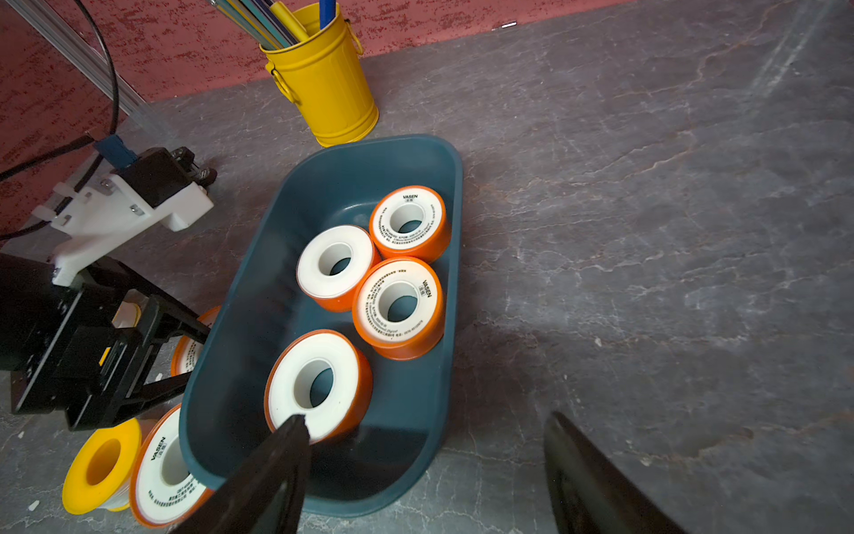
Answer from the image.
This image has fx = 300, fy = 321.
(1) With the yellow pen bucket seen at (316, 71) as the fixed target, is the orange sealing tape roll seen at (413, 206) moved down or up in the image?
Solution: Up.
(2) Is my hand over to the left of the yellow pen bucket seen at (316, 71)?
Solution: No.
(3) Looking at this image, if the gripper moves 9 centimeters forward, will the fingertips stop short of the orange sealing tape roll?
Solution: Yes.
